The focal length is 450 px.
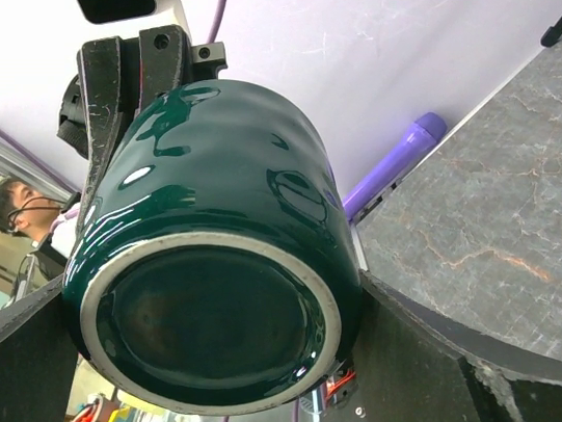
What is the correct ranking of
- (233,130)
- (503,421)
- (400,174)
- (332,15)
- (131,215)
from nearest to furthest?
(503,421) → (131,215) → (233,130) → (332,15) → (400,174)

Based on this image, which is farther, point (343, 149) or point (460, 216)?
point (343, 149)

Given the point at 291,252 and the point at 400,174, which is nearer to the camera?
the point at 291,252

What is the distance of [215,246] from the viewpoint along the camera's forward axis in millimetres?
104

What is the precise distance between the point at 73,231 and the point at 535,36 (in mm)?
655

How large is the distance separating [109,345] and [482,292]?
1.384 ft

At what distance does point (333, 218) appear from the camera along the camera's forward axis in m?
0.122

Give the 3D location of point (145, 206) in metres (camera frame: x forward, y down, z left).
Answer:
(0.104, -0.001, 0.032)

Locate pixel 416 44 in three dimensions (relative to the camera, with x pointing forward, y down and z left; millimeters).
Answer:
(666, -233, -185)

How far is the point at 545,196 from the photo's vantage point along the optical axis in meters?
0.469

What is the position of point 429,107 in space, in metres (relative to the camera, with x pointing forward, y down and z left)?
(0.715, -0.155, -0.219)

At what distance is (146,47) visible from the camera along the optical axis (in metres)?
0.214

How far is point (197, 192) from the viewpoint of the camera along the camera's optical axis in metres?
0.107

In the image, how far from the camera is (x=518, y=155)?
53.0 cm

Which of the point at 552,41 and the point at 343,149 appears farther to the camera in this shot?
the point at 343,149

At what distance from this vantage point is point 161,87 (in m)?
0.207

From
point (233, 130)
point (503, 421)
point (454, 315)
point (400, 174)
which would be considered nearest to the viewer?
point (503, 421)

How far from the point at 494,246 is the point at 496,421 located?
45.0 cm

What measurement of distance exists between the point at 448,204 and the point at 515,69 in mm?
207

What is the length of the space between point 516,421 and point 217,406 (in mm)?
84

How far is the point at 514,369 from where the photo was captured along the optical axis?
0.072m

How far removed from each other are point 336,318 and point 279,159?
1.78 inches

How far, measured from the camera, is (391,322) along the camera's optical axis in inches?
4.29
